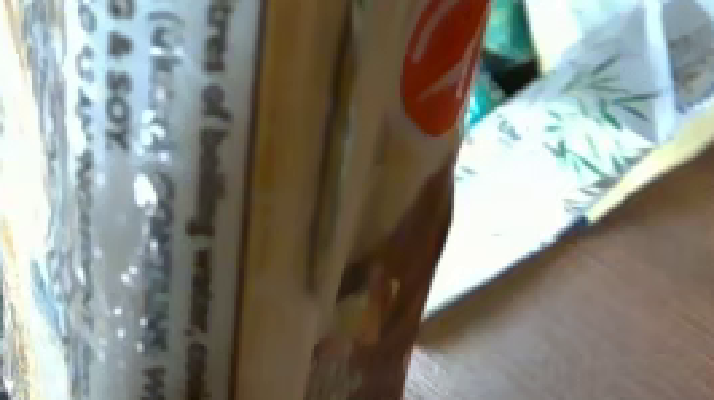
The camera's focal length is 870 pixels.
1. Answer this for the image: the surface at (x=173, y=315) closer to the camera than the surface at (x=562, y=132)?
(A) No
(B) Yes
B
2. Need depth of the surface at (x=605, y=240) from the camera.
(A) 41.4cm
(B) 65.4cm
A
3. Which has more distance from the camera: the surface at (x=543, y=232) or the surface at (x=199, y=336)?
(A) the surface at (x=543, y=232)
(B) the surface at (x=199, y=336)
A
